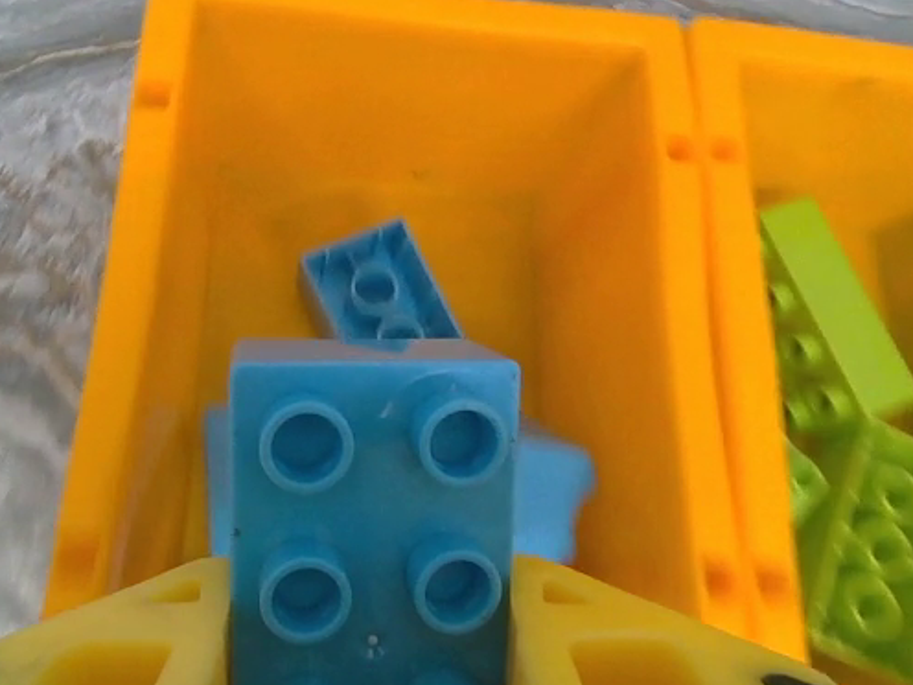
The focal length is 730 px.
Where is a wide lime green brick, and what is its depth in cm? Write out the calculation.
Location: (840, 365)
Edges: (827, 223), (855, 418)
Size in the image = √((855 − 827)² + (418 − 223)²) = 197 px
Actual size ≈ 5.6 cm
Distance from the camera = focal length × actual size ÷ size in the image = 730 × 5.6 ÷ 197 = 20.8 cm
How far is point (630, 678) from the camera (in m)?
0.070
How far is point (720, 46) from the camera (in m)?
0.162
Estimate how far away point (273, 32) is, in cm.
15.9
